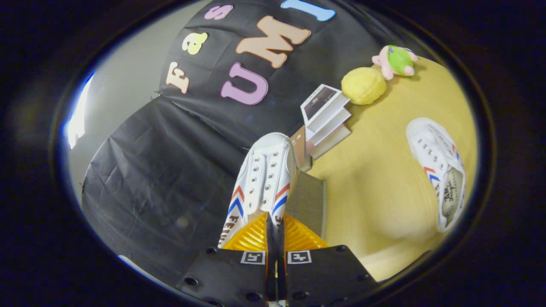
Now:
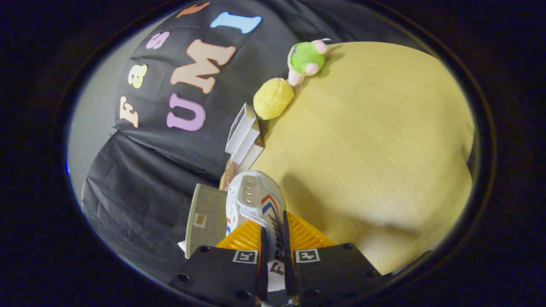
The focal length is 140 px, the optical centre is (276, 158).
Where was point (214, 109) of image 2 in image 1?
[277, 86]
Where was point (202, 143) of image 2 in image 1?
[255, 120]
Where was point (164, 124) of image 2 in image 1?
[217, 93]
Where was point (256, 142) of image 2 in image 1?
[344, 124]
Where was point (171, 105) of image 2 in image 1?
[231, 75]
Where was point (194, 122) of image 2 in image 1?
[253, 95]
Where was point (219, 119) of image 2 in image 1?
[281, 97]
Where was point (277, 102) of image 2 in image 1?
[375, 90]
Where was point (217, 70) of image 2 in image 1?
[290, 48]
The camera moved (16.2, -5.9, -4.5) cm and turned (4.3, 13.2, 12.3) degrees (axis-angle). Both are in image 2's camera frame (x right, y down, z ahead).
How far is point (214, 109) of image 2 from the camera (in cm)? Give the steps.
Same point in image 1: (277, 86)
Lens distortion: too large to triangulate
Estimated depth ≈ 84.9 cm
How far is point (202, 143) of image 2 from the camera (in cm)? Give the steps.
Same point in image 1: (255, 120)
Lens distortion: too large to triangulate
Estimated depth ≈ 104.0 cm
